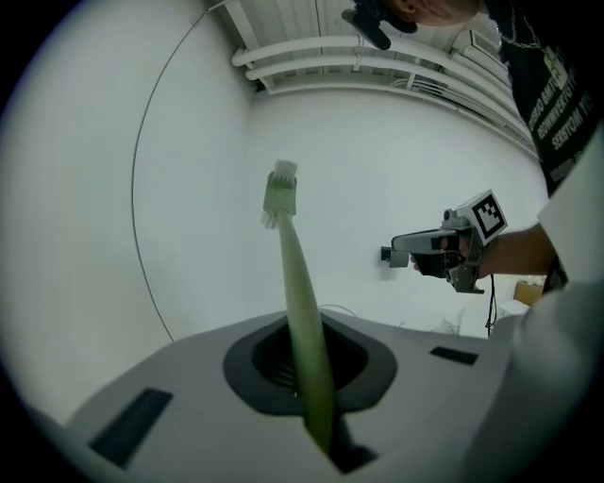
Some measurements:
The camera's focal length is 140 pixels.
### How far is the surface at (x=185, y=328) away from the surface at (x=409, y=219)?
roughly 55.0 inches

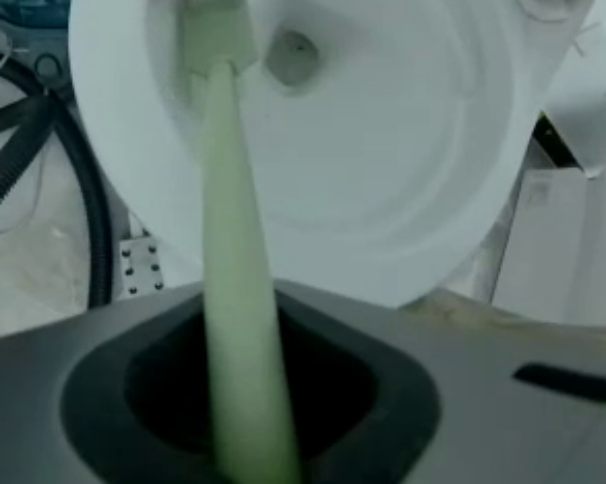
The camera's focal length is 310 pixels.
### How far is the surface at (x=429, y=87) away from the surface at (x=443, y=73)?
roughly 0.9 inches

